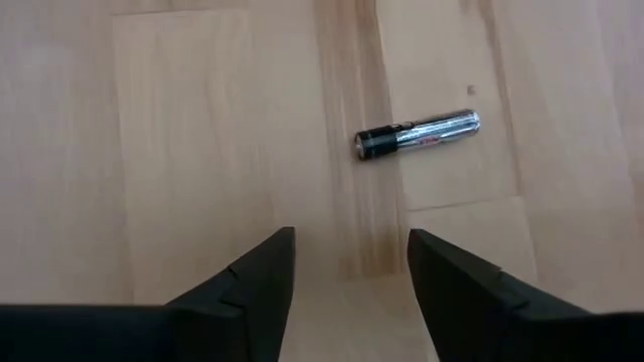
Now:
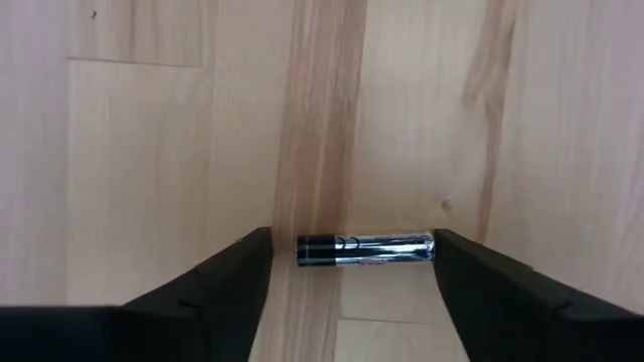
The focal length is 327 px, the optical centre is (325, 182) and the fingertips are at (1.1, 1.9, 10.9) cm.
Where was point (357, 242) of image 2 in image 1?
[412, 124]
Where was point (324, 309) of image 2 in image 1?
[391, 203]
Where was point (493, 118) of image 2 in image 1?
[486, 16]
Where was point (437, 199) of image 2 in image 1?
[462, 87]
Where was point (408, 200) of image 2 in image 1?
[440, 90]
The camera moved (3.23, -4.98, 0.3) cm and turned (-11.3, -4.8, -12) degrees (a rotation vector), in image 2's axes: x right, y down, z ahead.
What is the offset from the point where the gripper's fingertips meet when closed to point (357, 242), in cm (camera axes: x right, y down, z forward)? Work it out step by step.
In image 1: (412, 124)
Lens distortion: small
Without the rotation = (412, 124) rotated by (11.3, 4.8, 12) degrees = (466, 76)
Disparity in y = 76 - 242 = -166 px
Pixels from centre = 76 - 182 = -106 px
Depth = (focal length * move down - pixels from centre * move ahead) / disparity = (327 * (-4.98) - (-106) * 0.3) / (-166) = (-1628.46 - (-31.8)) / (-166) = -1596.66 / (-166) = 9.6 cm
Right of the camera = (x - centre x) * depth / focal length = (357 - 325) * 9.6 / 327 = 0.9 cm
Down from the camera = (y - centre y) * depth / focal length = (242 - 182) * 9.6 / 327 = 1.8 cm
From the fingertips = (right, down, depth) - fingertips = (0.9, 1.8, 9.6) - (1.1, 1.9, 10.9) = (-0.2, -0.1, -1.3) cm
Between the fingers? yes
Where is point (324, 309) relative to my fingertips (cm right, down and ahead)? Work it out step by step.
In image 1: (391, 203)
Lens distortion: small
Without the rotation = (391, 203) rotated by (11.3, 4.8, 12) degrees = (421, 155)
Disparity in y = 155 - 309 = -154 px
Pixels from centre = 155 - 182 = -27 px
Depth = (focal length * move down - pixels from centre * move ahead) / disparity = (327 * (-4.98) - (-27) * 0.3) / (-154) = (-1628.46 - (-8.1)) / (-154) = -1620.36 / (-154) = 10.5 cm
Right of the camera = (x - centre x) * depth / focal length = (324 - 325) * 10.5 / 327 = 0.0 cm
Down from the camera = (y - centre y) * depth / focal length = (309 - 182) * 10.5 / 327 = 4.1 cm
From the fingertips = (right, down, depth) - fingertips = (0.0, 4.1, 10.5) - (1.1, 1.9, 10.9) = (-1.1, 2.2, -0.4) cm
Between the fingers? no
